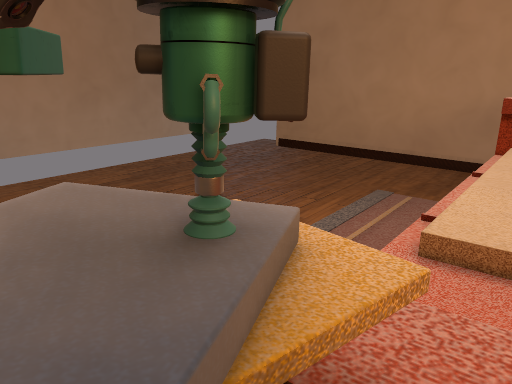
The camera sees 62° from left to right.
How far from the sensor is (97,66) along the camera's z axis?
4867mm

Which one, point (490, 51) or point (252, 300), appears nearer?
point (252, 300)

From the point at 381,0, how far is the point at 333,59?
748 millimetres

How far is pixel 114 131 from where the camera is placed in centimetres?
520.1

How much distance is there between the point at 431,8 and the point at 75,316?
4609mm

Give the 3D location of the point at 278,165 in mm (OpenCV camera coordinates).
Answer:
(223, -263, 4223)

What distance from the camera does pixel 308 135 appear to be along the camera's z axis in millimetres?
5090

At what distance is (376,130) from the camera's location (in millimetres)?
4580

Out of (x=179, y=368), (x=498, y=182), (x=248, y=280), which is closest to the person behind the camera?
(x=179, y=368)

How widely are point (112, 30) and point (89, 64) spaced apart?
20.09 inches

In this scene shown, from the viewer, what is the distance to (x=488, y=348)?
28.4cm

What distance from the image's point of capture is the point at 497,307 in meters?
0.761

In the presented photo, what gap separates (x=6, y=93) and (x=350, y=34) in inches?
139.10

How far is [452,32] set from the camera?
12.990ft

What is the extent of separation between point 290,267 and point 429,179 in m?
3.891

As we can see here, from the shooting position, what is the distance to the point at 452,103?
408.1 cm

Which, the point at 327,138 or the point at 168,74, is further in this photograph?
the point at 327,138

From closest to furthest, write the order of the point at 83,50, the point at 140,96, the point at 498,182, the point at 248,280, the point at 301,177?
the point at 248,280 < the point at 498,182 < the point at 301,177 < the point at 83,50 < the point at 140,96

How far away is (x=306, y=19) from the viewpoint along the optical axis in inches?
189.14

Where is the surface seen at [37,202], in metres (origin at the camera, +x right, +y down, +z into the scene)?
(-0.122, 0.006, 0.237)

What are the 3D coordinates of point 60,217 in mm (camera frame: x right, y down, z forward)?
(-98, 13, 214)

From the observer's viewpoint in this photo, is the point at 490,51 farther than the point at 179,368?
Yes

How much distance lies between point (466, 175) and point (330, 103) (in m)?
1.648
